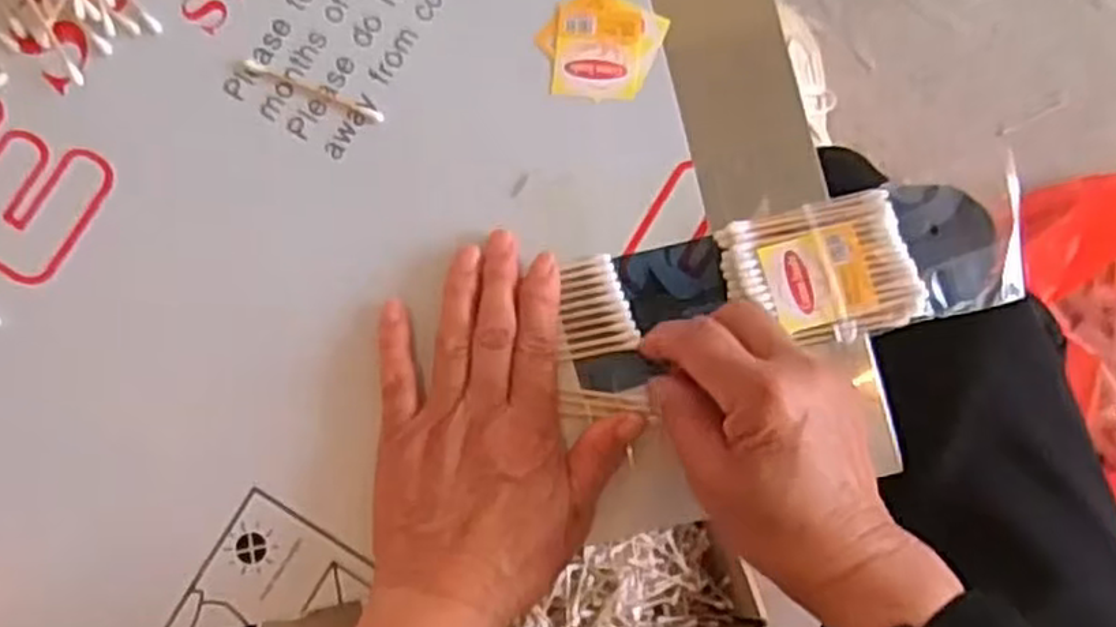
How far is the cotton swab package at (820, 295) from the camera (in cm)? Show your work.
Endpoints: (561, 322), (1017, 196)
Actual size ≈ 21.2 cm
Size in pixels = √((1017 - 561)² + (322 - 196)²) = 473 px
Focal length ≈ 920 px
Depth = focal length · actual size / size in pixels = 920 · 21.2 / 473 = 41.2 cm
